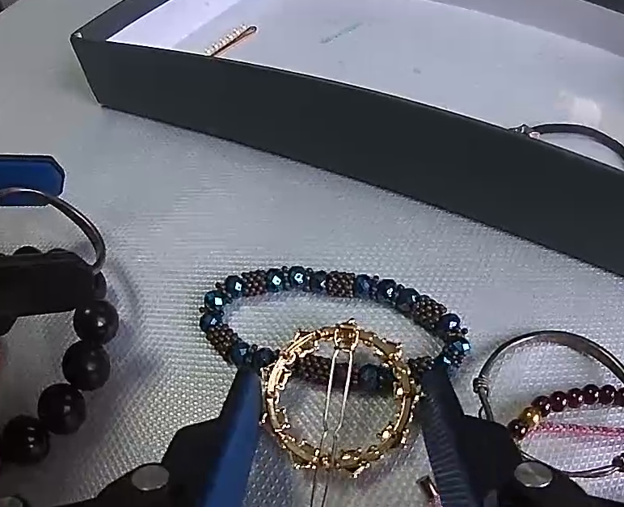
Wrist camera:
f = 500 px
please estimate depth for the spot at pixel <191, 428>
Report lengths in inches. About 3.7 inches.
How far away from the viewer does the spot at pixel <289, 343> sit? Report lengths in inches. The depth is 5.2 inches.
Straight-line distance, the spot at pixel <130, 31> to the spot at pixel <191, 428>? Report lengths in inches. Somewhere around 8.3 inches.
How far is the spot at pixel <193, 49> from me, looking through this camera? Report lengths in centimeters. The camera is 25.1 centimeters from the spot at pixel <193, 49>.
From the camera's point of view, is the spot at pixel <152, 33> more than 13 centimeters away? yep
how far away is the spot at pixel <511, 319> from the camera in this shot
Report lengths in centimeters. 14.0 centimeters or so.
